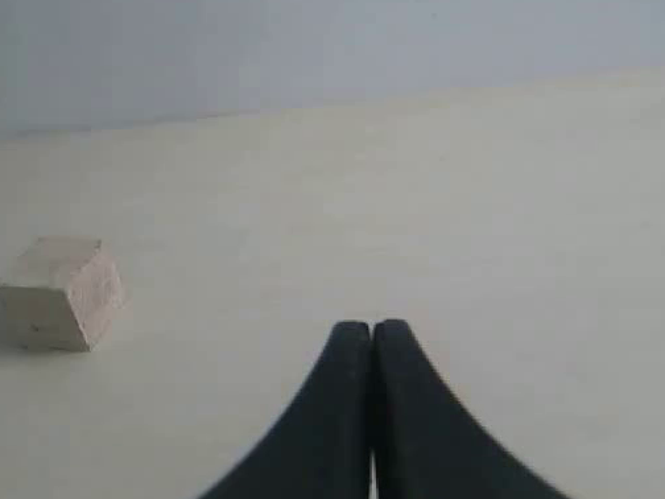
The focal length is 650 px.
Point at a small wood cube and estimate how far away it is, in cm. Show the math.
Position in the image: (61, 292)
Opposite edges: (20, 337), (106, 250)
Size in pixels = √((106 − 20)² + (337 − 250)²) = 122 px
True size ≈ 7.4 cm
Distance from the camera = focal length × true size ÷ size in pixels = 650 × 7.4 ÷ 122 = 39.4 cm
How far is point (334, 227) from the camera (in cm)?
49.7
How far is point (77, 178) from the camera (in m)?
0.599
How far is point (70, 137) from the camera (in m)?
0.677
